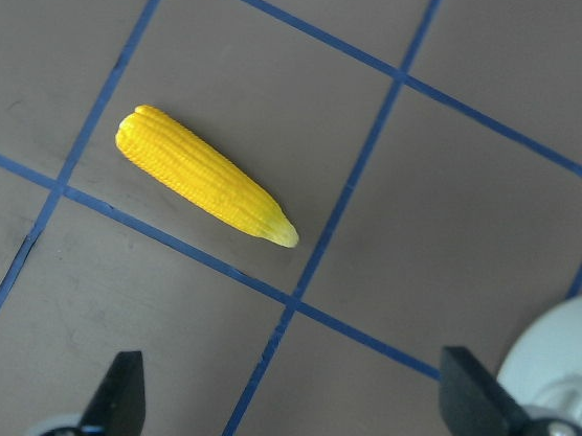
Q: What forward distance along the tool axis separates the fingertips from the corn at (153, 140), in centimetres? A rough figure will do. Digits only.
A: 26
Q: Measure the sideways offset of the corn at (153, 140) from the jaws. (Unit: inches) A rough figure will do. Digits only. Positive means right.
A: -4
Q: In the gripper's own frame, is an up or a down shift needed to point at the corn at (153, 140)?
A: up
